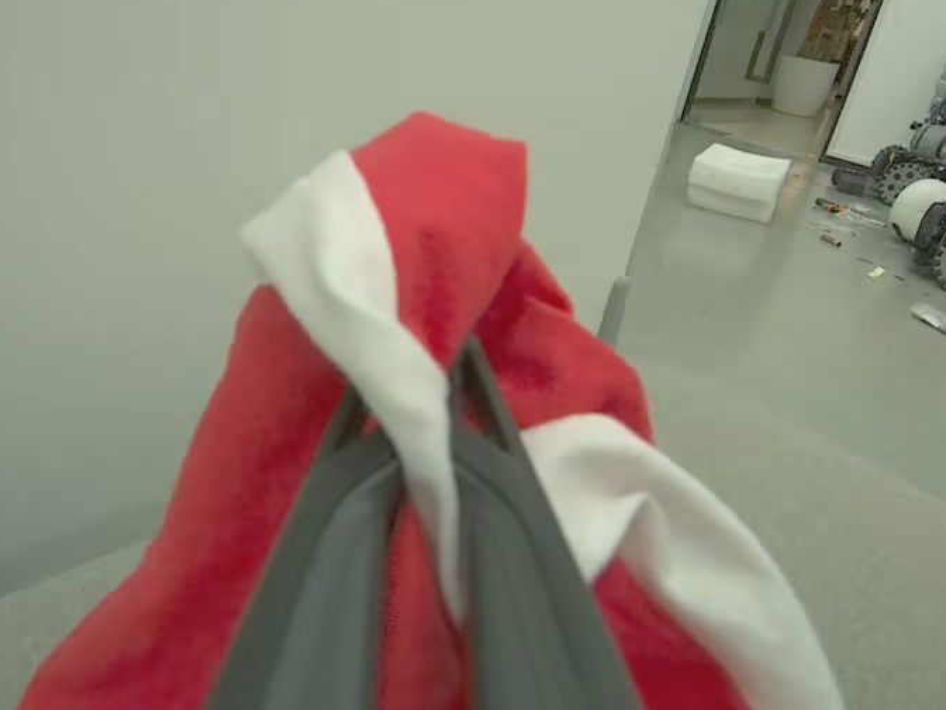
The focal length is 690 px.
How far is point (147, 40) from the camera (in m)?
0.47
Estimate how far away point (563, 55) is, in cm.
77.6
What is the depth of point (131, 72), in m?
0.48
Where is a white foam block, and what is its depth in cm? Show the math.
Location: (738, 182)
Opposite edges: (688, 172), (779, 192)
Apparent size = √((779 − 688)² + (192 − 172)²) = 93 px
Real size ≈ 30.2 cm
Depth = focal length × real size ÷ apparent size = 690 × 30.2 ÷ 93 = 224.1 cm
